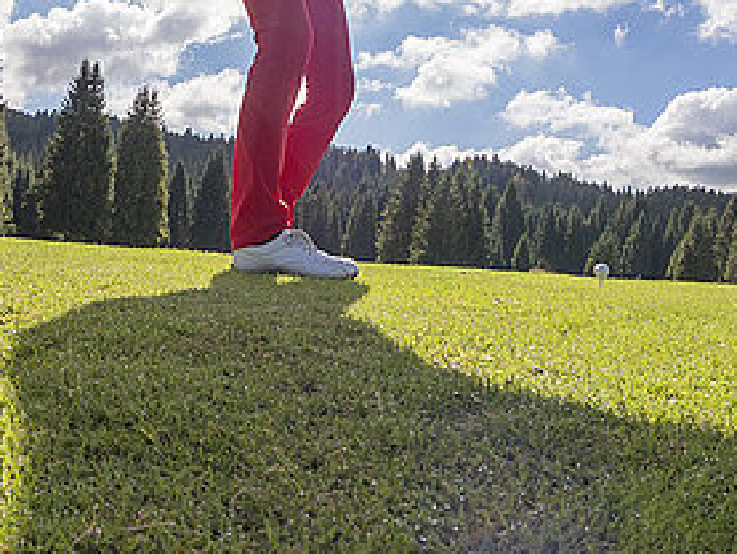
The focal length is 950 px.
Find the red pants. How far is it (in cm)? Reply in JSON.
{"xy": [283, 67], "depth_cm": 242.3}
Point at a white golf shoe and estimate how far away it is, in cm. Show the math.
Location: (291, 257)
Endpoints: (235, 251), (357, 267)
Size in the image = sqrt((357 - 235)^2 + (267 - 251)^2) = 123 px
Actual size: about 32.8 cm
Distance = focal length * actual size / size in the image = 950 * 32.8 / 123 = 253.3 cm
